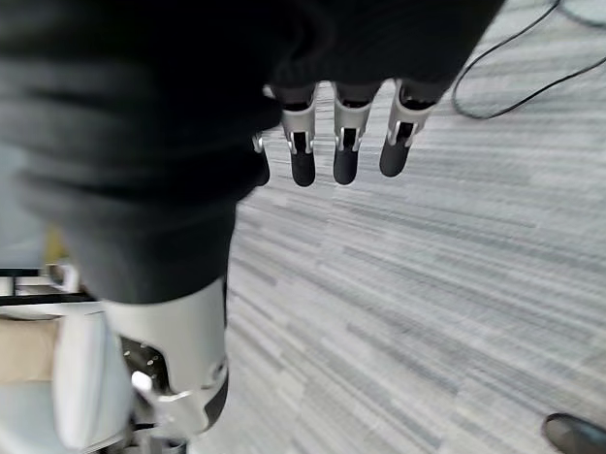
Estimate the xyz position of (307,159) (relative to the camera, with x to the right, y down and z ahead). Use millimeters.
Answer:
(3, -40, 182)

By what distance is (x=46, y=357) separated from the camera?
4.442 ft

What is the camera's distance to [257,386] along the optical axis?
97.5 centimetres

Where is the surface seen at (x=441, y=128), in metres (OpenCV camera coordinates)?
(0.295, -0.208, 0.679)

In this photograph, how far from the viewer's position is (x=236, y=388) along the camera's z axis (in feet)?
3.428

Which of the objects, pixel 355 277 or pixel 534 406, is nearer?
pixel 534 406

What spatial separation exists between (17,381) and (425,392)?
5.860 ft

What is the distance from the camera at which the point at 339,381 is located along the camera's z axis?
0.771 m

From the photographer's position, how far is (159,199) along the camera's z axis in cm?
4.6

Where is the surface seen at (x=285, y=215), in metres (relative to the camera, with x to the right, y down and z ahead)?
(-0.056, -0.035, 0.978)

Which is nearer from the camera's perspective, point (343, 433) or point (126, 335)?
point (126, 335)

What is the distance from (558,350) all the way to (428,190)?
362 millimetres

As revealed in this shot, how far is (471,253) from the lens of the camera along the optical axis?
2.008 feet

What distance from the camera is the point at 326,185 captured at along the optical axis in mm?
878

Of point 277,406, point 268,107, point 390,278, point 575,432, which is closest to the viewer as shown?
point 268,107

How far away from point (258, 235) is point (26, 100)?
102.7 centimetres

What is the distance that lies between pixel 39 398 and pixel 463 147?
1.962 metres

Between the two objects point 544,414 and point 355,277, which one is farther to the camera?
point 355,277

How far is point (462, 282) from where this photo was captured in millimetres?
614

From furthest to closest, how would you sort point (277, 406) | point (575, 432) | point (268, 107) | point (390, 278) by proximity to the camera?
point (277, 406) > point (390, 278) > point (575, 432) > point (268, 107)

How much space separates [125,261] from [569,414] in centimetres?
68.9

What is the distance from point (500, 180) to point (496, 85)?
0.185 m

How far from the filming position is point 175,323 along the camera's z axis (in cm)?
6.1
